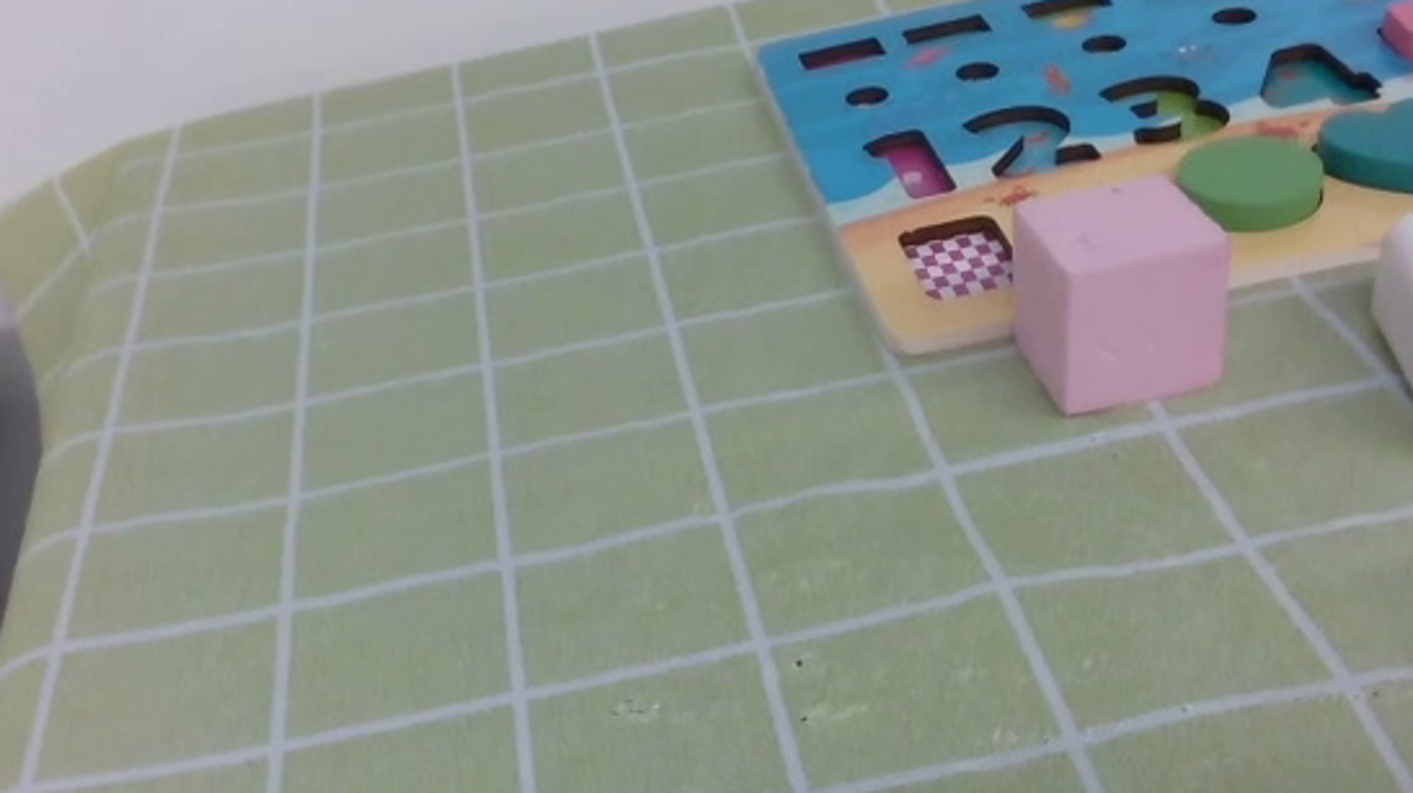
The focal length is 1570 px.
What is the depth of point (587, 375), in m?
0.40
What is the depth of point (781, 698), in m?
0.30
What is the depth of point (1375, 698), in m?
0.28
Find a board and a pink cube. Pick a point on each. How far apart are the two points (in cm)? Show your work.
Board: at (926, 122), depth ≈ 45.9 cm
Pink cube: at (1119, 264), depth ≈ 32.8 cm
Offset across the image ≈ 6.7 cm
Depth offset = 45.9 − 32.8 = 13.1 cm
Straight-line distance = √(offset across the image² + depth offset²) = √(6.7² + 13.1²) = 14.7 cm
